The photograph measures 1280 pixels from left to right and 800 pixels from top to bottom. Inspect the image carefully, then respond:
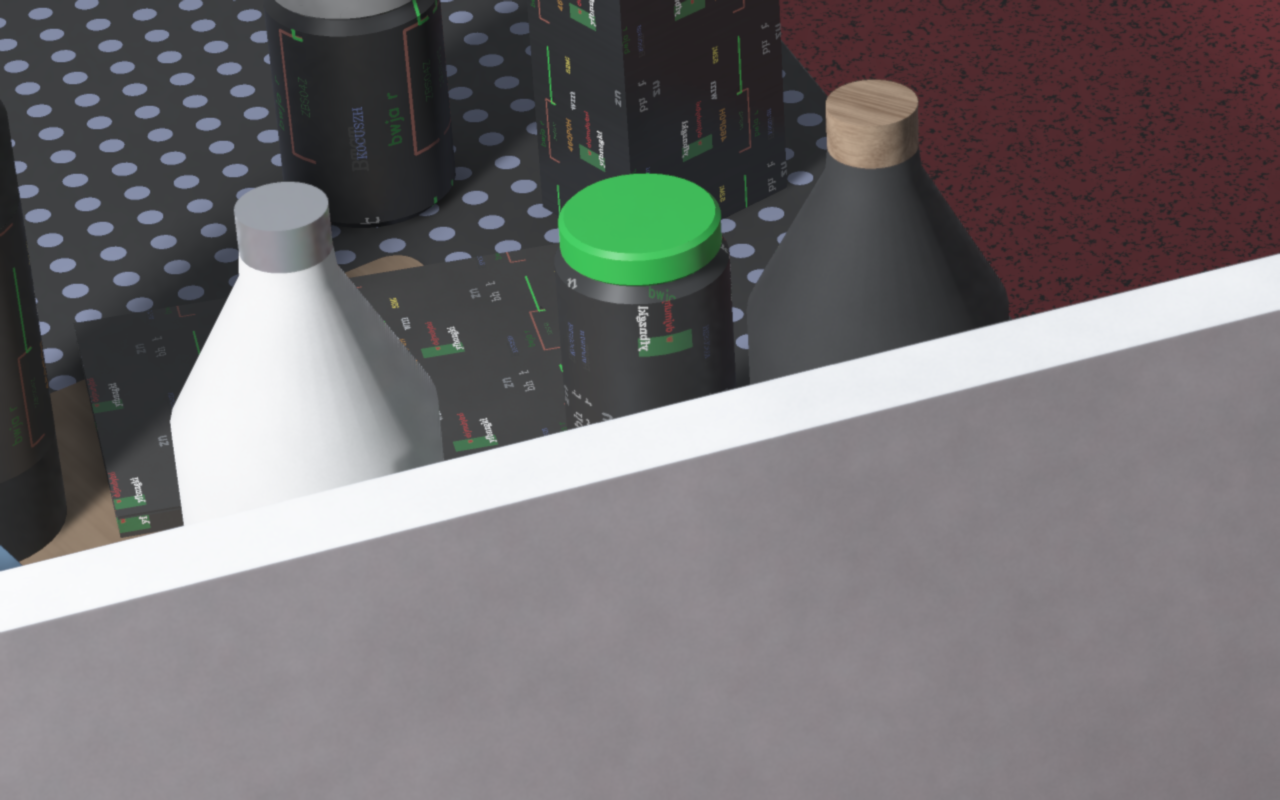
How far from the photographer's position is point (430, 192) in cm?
202.0

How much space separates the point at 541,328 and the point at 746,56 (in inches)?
6.27

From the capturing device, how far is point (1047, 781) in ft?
3.336

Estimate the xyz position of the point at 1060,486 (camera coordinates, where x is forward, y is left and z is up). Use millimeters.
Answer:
(973, -91, -19)

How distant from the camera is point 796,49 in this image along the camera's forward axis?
3.618 m

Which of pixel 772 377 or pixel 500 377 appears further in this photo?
pixel 500 377

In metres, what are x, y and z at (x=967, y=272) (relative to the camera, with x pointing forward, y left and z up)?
(1.489, -0.108, 0.042)

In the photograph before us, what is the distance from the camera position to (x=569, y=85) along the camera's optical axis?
1.970 meters

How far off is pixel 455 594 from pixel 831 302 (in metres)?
0.561

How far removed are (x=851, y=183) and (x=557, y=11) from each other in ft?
1.652

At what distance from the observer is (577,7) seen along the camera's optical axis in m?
1.940

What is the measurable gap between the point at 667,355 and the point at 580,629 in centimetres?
80.3

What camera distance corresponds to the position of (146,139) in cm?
209.9

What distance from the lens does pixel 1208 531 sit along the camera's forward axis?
995 millimetres

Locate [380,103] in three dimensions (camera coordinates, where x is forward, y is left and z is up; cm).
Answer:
(198.2, 11.4, 13.0)

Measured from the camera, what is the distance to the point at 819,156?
6.736ft

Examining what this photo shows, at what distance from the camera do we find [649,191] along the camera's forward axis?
1764 mm

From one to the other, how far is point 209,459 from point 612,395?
0.335m

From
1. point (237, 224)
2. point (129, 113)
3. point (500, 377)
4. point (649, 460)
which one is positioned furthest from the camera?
point (129, 113)

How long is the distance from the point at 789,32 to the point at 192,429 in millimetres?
2220

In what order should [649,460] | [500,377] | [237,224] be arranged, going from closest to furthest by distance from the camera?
[649,460], [237,224], [500,377]

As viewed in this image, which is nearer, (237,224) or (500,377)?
(237,224)
